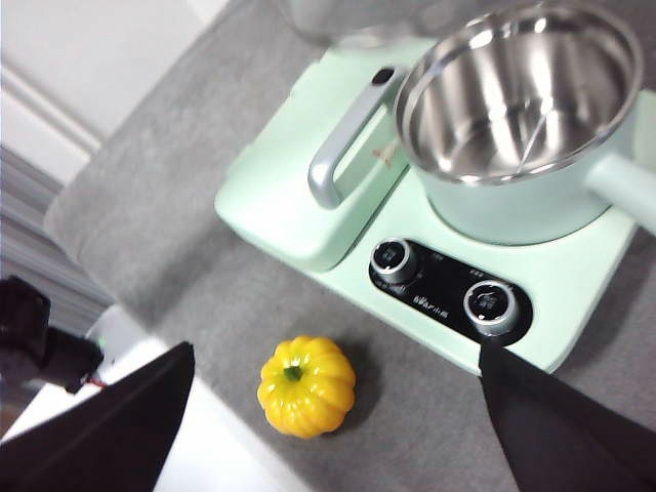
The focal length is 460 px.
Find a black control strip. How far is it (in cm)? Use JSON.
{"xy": [441, 282], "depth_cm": 35.2}
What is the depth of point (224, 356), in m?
0.48
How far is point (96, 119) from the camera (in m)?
1.43
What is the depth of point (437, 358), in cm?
38.5
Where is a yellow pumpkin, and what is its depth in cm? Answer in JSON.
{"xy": [305, 397], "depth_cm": 36.3}
